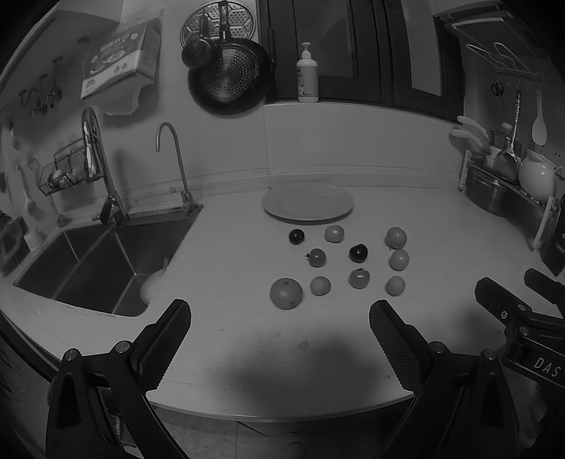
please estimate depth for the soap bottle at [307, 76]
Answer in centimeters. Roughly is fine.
46 centimeters

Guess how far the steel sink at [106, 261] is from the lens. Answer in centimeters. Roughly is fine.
51 centimeters

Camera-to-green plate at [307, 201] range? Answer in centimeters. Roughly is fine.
53 centimeters

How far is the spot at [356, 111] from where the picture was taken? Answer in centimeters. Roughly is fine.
51 centimeters

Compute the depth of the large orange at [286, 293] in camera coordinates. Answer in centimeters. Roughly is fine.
26 centimeters

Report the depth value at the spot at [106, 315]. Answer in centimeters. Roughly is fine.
25 centimeters

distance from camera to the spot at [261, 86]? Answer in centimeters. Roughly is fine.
45 centimeters

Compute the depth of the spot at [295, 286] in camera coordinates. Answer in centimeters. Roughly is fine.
27 centimeters

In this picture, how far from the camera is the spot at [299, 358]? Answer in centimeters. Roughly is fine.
21 centimeters

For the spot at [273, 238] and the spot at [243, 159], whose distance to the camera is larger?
The spot at [243, 159]

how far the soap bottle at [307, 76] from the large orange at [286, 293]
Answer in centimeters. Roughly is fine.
55 centimeters

